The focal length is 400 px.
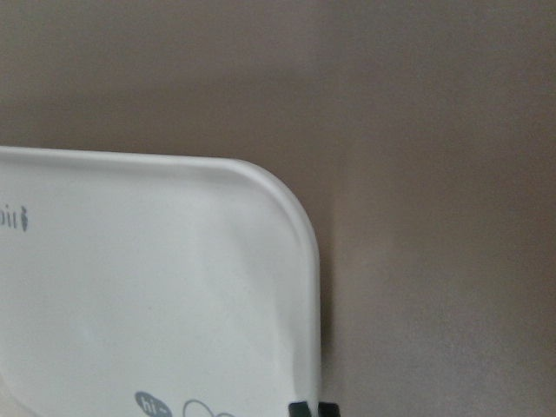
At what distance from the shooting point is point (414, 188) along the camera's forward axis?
219 mm

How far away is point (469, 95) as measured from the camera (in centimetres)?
20.1

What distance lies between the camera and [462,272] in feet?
0.721

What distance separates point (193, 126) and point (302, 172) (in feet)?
0.255

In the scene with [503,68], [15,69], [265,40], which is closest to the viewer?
[503,68]

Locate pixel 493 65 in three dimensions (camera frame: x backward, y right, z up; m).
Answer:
(-0.194, 0.104, 0.069)

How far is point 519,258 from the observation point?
0.209m

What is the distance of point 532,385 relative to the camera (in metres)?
0.220

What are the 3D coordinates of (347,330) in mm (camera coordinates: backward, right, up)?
(-250, 42, -77)

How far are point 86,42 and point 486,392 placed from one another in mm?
334

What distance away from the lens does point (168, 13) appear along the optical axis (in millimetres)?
246

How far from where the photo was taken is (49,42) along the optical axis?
0.926 feet

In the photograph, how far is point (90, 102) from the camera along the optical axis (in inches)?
11.05

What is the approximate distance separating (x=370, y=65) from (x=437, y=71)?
0.111ft

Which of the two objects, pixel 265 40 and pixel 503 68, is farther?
pixel 265 40

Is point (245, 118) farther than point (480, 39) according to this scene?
Yes

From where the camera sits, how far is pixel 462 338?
0.228 metres

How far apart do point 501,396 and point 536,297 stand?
0.063 meters

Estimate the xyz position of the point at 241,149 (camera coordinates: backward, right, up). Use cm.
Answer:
(-24.9, -2.4, 3.6)

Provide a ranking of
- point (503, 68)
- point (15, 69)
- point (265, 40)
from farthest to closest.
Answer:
point (15, 69)
point (265, 40)
point (503, 68)

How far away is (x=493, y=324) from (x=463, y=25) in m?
0.157

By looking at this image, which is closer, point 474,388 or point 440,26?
point 440,26

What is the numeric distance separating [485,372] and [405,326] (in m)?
0.050
